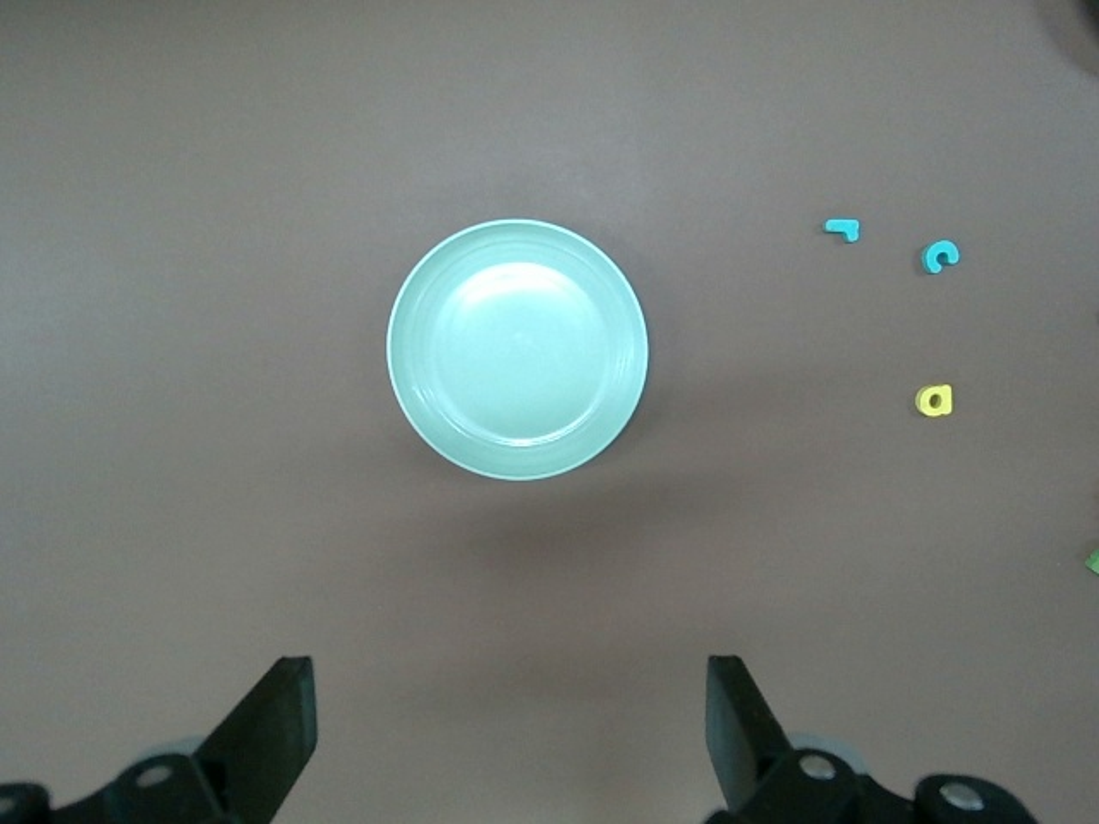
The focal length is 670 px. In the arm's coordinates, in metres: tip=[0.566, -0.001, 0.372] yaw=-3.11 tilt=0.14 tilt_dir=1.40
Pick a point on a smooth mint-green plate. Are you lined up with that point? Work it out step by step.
Smooth mint-green plate: at (517, 325)
Spot straight below the gripper: (554, 393)
Offset right in the image ≈ -0.027 m
Offset up in the image ≈ 0.054 m
Image right, in the arm's axes = (cos(yaw), sin(yaw)) = (cos(-3.11), sin(-3.11)) = (-1.000, -0.032)
Image up, in the arm's axes = (-sin(yaw), cos(yaw)) = (0.032, -1.000)
Move = offset right · image right + offset up · image up = -0.027 · (-1.000, -0.032) + 0.054 · (0.032, -1.000) = (0.029, -0.053) m
Goal = tip + move = (0.566, -0.001) + (0.029, -0.053) = (0.595, -0.054) m
Distance to move = √(0.029² + (-0.053)²) = 0.060 m
Lined up (within 0.02 m)? 0.060 ≥ 0.02, so no
